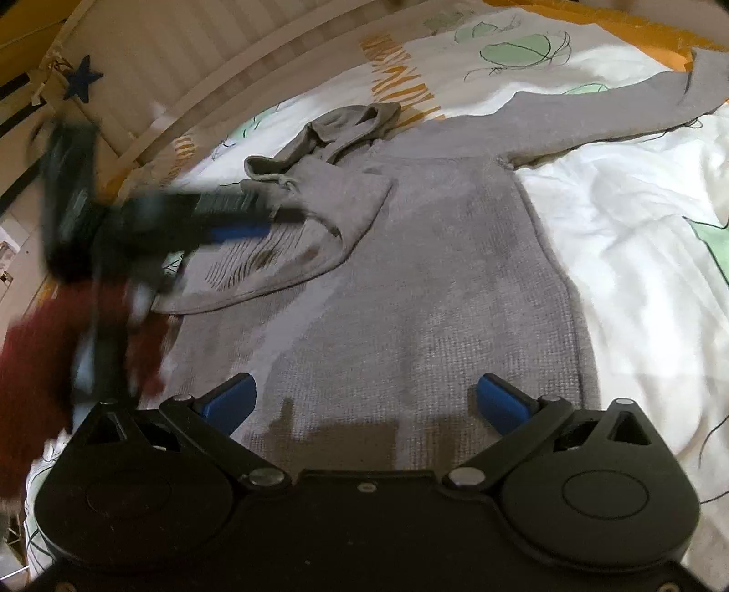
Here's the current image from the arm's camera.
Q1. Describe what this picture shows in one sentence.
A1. A grey long-sleeved top is laid out on a white patterned bed cover, with a black gripper with blue pads in the foreground and a blurry second device at the left.

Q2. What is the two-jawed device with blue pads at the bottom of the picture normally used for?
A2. Gripping and picking up objects

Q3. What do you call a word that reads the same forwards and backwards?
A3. A palindrome

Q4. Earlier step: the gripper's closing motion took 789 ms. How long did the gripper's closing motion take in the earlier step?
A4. The gripper's closing motion took 789 ms.

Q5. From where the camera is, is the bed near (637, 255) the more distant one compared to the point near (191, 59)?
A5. No

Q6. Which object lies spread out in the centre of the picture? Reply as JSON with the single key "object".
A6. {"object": "grey long-sleeved knitted top"}

